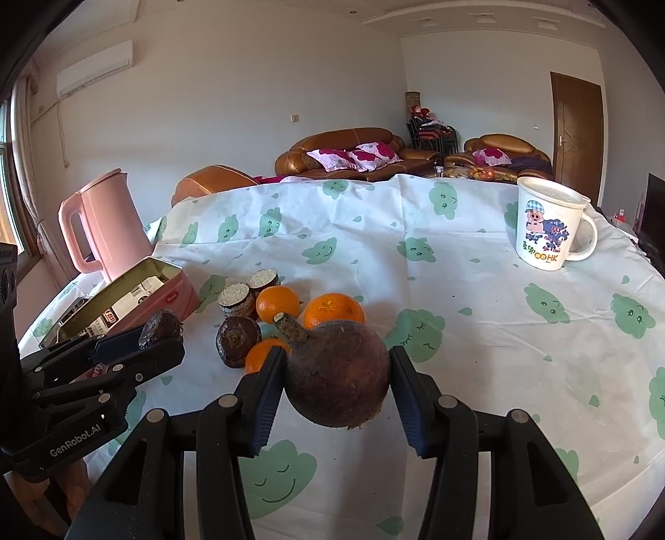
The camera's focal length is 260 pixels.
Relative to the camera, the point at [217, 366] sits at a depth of 192 mm.
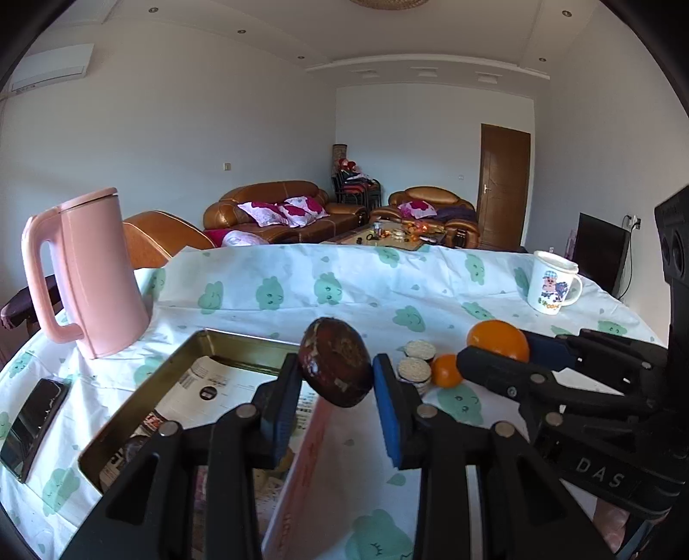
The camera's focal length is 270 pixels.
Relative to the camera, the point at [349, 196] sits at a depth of 4030 mm.
